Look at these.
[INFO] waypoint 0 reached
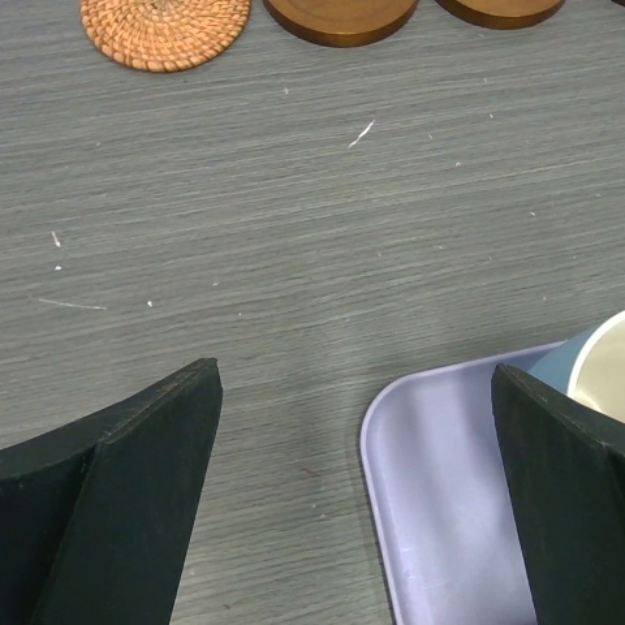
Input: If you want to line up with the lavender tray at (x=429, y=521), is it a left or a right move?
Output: right
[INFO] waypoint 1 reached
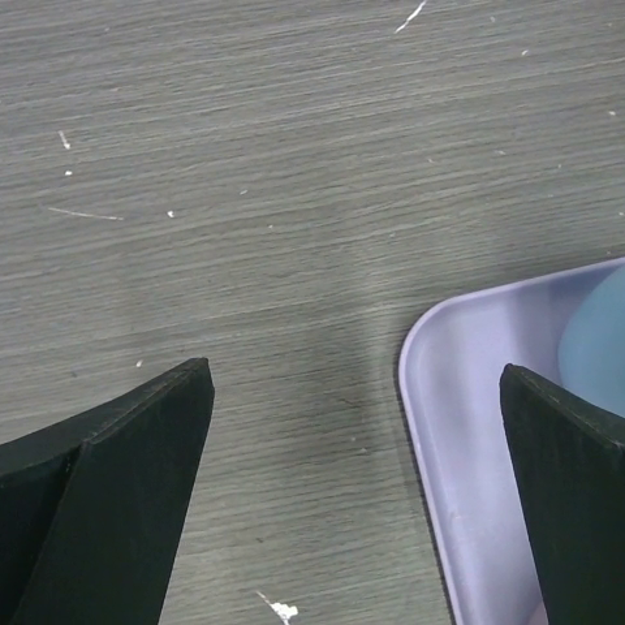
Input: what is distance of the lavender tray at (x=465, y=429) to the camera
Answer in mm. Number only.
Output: 229
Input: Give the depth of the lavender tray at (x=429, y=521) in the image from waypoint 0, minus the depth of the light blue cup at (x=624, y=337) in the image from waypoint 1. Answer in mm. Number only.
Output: 92
